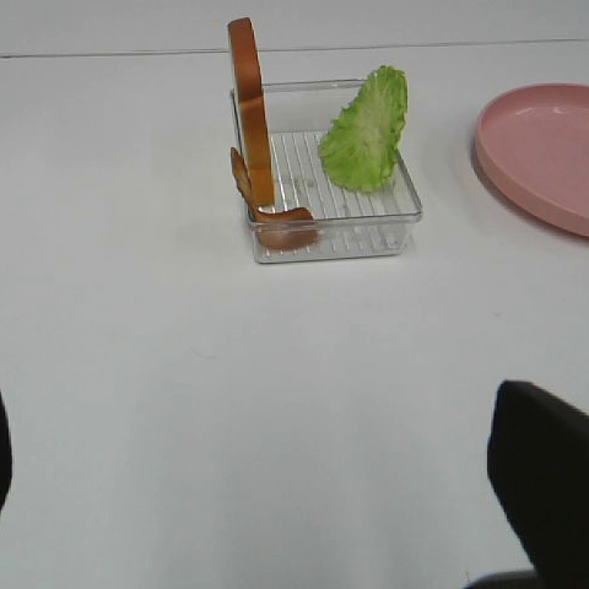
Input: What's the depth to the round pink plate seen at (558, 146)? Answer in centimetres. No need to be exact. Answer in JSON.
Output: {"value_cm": 58}
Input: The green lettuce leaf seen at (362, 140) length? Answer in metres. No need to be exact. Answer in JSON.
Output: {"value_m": 0.10}
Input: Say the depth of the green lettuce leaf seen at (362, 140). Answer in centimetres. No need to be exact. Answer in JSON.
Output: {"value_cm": 53}
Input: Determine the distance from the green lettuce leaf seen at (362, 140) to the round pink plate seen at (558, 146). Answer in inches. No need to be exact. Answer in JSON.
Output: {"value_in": 8}
